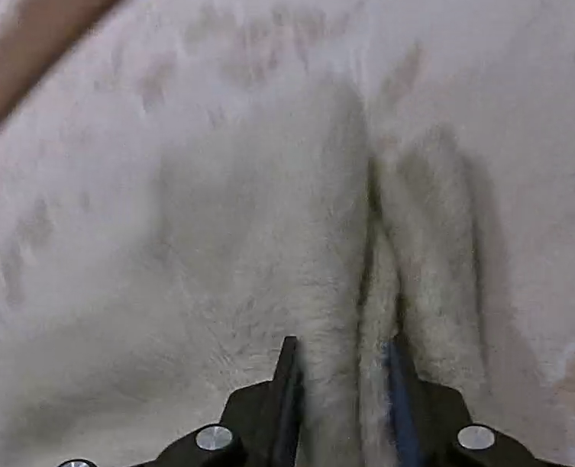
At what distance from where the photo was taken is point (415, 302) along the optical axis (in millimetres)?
125

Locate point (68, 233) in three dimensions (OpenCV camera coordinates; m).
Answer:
(-0.197, 0.000, 0.389)

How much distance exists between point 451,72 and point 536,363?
5.88 inches

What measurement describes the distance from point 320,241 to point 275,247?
0.018m

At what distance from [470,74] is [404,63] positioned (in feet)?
0.139

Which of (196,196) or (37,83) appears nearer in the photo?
(196,196)

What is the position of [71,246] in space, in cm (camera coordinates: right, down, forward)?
(-18.6, 1.1, 37.4)

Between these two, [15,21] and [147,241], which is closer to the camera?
[147,241]

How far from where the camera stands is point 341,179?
0.143 metres

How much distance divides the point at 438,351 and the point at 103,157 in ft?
1.246

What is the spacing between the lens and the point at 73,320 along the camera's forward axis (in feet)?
0.640

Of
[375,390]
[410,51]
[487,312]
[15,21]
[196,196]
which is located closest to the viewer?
[375,390]

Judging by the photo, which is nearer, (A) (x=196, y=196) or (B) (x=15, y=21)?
(A) (x=196, y=196)

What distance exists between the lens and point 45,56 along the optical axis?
79.2 centimetres

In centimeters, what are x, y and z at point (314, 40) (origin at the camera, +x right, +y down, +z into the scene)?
(1.6, -13.0, 30.1)

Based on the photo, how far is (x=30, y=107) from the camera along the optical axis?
0.741 m

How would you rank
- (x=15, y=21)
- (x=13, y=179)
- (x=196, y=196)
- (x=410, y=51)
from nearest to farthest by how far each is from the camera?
(x=196, y=196) < (x=410, y=51) < (x=13, y=179) < (x=15, y=21)

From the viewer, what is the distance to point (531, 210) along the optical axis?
0.162 metres

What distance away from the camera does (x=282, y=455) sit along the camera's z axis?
82 mm

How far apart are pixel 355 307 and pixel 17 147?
0.728 meters

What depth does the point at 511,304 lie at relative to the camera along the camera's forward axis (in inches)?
5.97

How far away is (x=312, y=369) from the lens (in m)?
0.114

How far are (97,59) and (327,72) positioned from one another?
1.543ft
